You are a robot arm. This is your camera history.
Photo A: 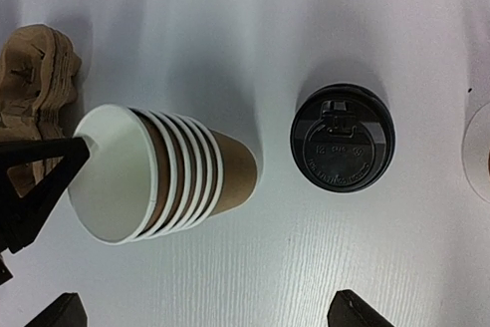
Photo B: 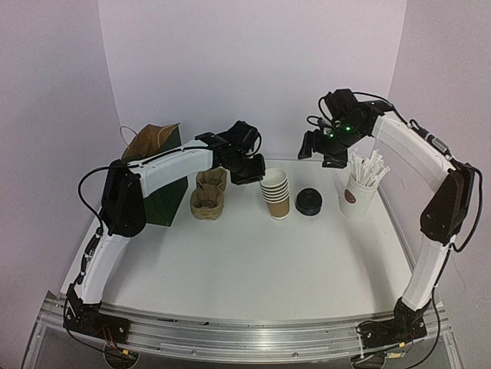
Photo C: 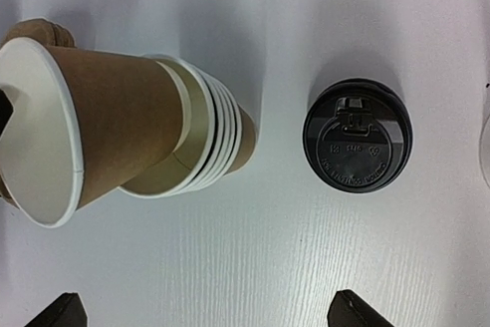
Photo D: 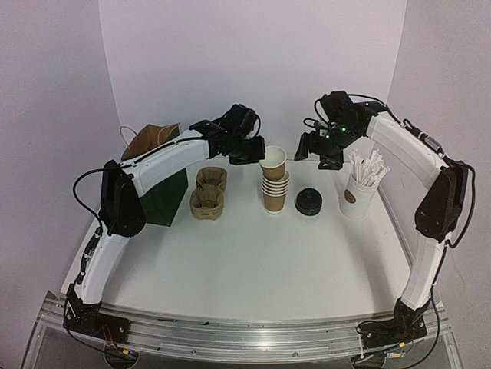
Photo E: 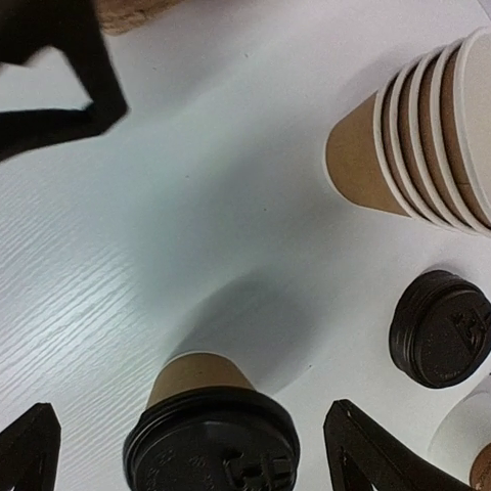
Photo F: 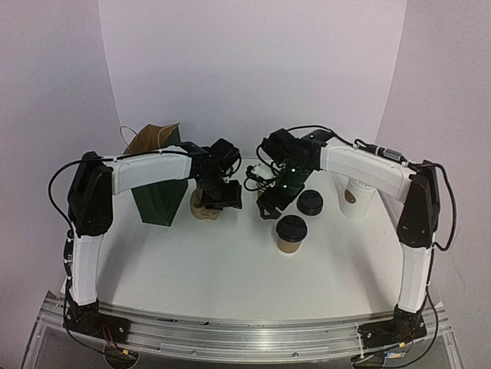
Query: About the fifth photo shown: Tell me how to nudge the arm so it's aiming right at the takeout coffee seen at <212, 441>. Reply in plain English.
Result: Needs 0.8 centimetres to the right and 4.0 centimetres down to point at the takeout coffee seen at <212, 441>.
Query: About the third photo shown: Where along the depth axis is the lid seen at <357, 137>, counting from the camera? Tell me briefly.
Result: Approximately 24.5 centimetres.
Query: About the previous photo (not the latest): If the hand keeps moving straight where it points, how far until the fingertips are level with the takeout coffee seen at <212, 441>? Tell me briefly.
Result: About 1.9 centimetres.
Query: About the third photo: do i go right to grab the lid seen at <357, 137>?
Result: Yes.
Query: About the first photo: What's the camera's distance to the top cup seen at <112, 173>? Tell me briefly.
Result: It's about 23.2 centimetres away.
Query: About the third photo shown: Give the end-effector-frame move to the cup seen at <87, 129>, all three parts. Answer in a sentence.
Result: The move is 4.4 centimetres to the left, 3.7 centimetres up and 5.1 centimetres forward.
